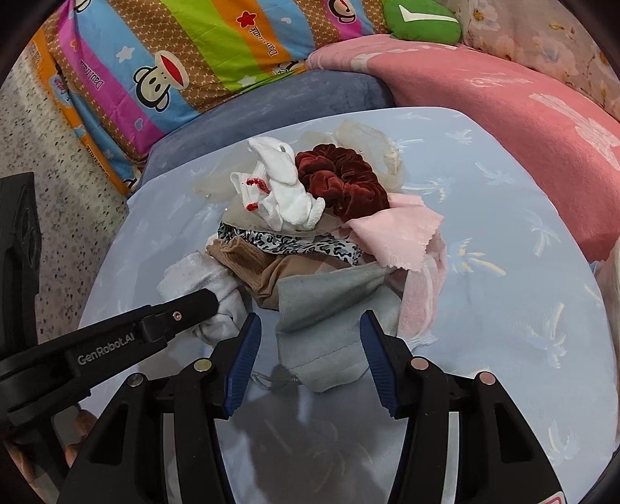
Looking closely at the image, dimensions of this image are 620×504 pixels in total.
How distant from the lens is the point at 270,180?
15.8 centimetres

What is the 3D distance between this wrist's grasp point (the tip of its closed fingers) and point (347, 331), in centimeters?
1.8

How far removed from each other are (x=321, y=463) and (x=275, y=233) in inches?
6.03

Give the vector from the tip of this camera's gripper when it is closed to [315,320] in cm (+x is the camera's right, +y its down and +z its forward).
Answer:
(0.1, -0.5, -0.4)

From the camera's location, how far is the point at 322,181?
157 millimetres

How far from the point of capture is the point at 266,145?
167 millimetres

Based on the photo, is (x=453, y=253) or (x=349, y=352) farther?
(x=453, y=253)

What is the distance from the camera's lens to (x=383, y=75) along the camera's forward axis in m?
0.466

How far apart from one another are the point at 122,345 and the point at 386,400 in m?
0.114

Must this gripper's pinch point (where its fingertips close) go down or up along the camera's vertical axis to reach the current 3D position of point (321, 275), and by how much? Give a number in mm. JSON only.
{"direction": "up", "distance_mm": 29}

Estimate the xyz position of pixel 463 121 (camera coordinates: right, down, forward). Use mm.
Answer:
(232, -214, 266)

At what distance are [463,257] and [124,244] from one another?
464 millimetres

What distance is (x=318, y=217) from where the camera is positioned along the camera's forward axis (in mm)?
148

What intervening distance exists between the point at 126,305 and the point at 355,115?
43.1 cm

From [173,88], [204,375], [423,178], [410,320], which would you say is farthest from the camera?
[173,88]

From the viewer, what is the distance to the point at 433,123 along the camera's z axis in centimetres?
27.2

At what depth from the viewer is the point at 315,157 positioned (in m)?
0.178

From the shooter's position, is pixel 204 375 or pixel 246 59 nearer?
pixel 204 375

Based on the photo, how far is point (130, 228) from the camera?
34.8cm

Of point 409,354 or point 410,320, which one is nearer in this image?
point 409,354

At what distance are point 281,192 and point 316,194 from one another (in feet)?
0.077

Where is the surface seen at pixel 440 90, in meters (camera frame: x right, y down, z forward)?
(0.258, -0.341, 0.337)

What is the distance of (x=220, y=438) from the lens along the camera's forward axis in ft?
0.409

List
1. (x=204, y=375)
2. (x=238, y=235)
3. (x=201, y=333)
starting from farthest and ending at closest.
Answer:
(x=238, y=235) → (x=201, y=333) → (x=204, y=375)

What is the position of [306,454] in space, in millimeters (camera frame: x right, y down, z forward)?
(-3, 116, 110)

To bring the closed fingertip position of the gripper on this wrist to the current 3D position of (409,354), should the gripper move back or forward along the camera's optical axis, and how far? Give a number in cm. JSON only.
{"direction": "back", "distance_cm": 4.6}

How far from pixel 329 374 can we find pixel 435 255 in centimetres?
10.1
